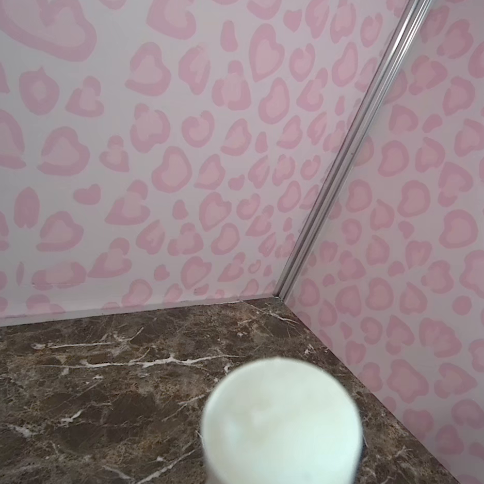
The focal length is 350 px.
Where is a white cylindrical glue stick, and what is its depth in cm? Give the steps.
Location: (280, 425)
Edge pixels: (207, 476), (354, 476)
Size in pixels = 354 - 207 = 147 px
Physical size ≈ 2.3 cm
Distance = focal length × physical size / size in pixels = 350 × 2.3 / 147 = 5.5 cm
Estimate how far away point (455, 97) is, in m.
0.68
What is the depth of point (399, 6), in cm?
69.7
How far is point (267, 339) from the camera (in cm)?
73.9
